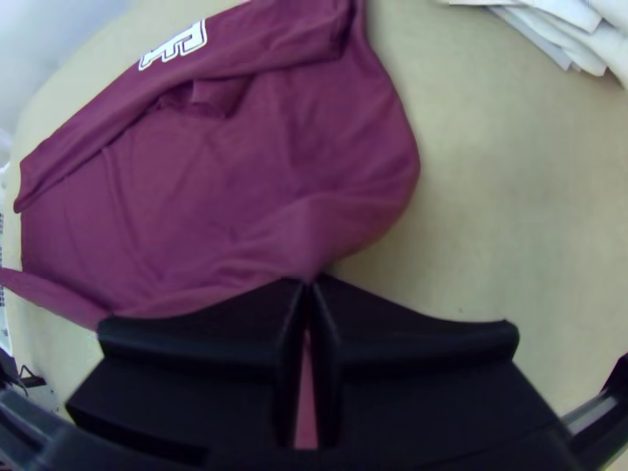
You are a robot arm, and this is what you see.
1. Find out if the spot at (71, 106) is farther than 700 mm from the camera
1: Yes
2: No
2
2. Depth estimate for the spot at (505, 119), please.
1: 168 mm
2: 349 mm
1
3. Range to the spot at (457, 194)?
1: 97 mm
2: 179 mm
2
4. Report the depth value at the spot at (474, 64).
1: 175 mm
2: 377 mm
1
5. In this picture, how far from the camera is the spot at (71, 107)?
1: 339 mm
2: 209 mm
1
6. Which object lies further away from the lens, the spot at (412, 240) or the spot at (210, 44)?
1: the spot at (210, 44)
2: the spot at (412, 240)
1
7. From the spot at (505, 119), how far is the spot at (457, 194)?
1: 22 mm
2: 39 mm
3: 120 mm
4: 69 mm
4
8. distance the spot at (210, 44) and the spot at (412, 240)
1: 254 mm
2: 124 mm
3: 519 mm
1
